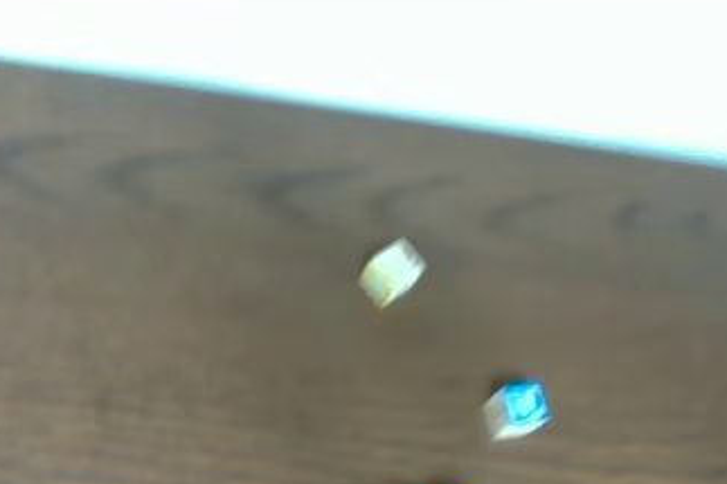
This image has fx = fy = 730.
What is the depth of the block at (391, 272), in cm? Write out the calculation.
Real size ≈ 4.6 cm
Opposite edges: (368, 292), (414, 253)
Size in the image = √((414 − 368)² + (292 − 253)²) = 60 px
Distance = focal length × real size ÷ size in the image = 730 × 4.6 ÷ 60 = 56.0 cm
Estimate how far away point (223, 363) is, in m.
0.509
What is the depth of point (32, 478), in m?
0.441
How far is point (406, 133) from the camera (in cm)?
65.2
